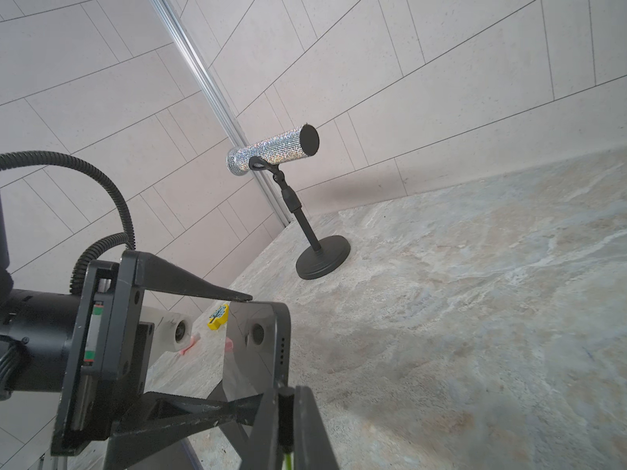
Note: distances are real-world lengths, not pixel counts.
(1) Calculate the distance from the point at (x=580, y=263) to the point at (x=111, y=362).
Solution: 0.395 m
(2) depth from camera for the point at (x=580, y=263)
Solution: 0.277 m
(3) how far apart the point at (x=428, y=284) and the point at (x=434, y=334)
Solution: 0.074 m
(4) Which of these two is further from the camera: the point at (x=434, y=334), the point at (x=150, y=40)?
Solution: the point at (x=150, y=40)
